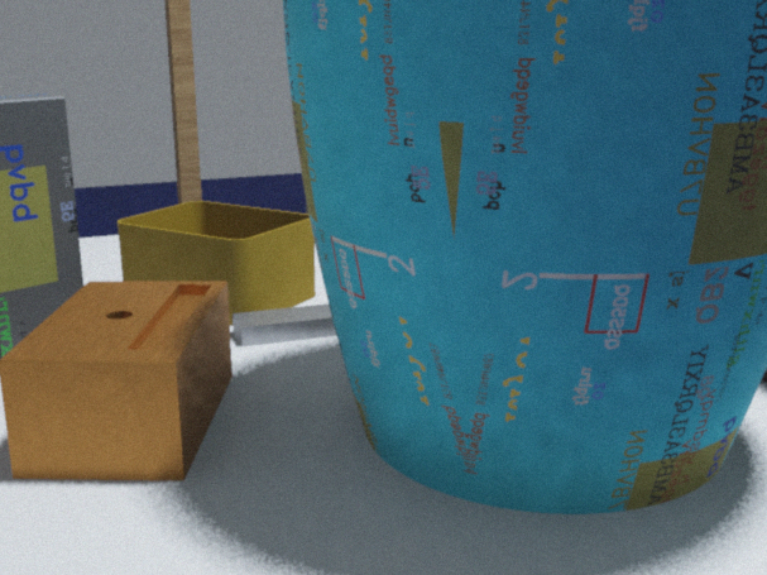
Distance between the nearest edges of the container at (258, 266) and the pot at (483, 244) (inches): 4
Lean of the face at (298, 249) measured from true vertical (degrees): 0
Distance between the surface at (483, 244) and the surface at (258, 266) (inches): 10
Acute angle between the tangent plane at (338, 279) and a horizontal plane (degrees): 79
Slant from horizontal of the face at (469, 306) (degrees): 81
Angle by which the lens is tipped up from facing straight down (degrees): 73
